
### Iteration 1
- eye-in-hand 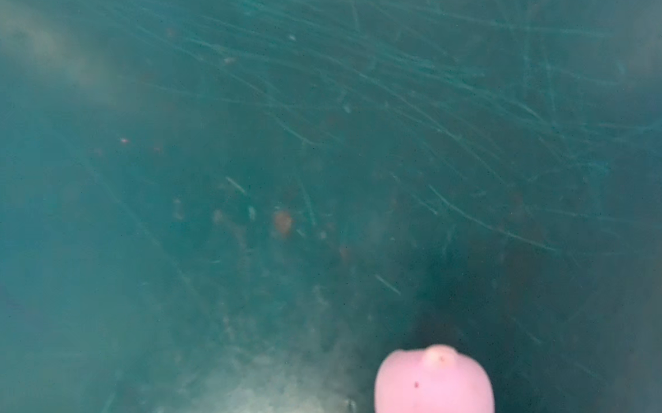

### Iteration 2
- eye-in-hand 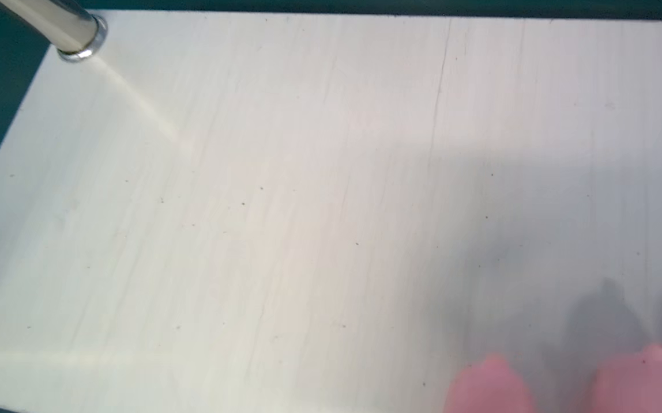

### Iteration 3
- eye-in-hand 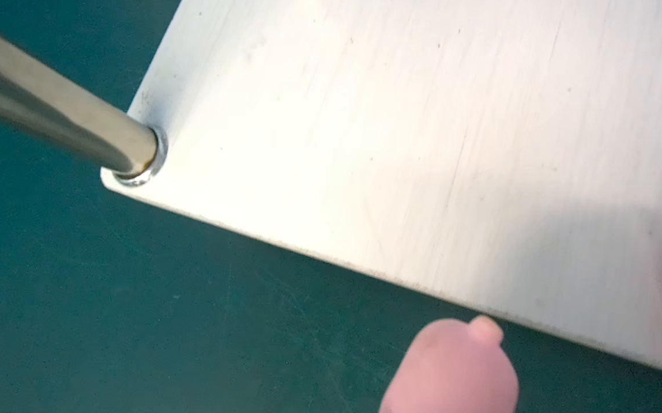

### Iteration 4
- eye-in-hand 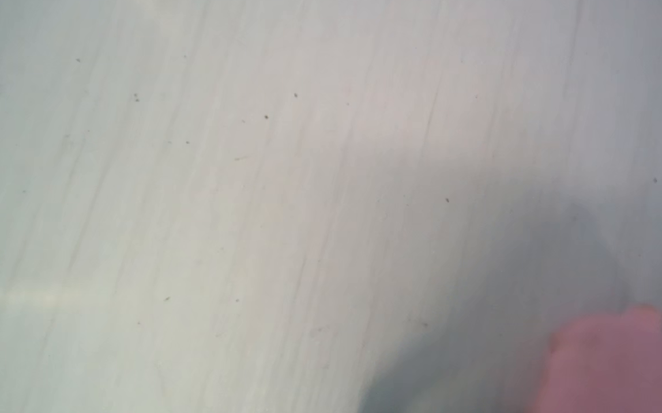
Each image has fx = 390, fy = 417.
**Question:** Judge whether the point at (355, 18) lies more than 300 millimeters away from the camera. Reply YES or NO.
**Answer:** NO

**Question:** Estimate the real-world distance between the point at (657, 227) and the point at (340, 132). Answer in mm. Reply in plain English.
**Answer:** I get 88 millimeters.

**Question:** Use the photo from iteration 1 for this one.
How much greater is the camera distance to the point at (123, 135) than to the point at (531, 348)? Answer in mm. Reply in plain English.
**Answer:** 40 millimeters.

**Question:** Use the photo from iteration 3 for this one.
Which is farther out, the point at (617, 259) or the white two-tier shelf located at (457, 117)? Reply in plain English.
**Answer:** The white two-tier shelf located at (457, 117) is the farther one.

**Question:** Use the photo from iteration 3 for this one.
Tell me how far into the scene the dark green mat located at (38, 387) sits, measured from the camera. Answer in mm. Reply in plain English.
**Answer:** 283 millimeters from the camera.

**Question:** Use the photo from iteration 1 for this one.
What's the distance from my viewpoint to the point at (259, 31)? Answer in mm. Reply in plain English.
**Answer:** That's 129 millimeters.

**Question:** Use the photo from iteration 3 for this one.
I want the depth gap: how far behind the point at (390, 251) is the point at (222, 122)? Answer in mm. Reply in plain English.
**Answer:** About 53 millimeters.

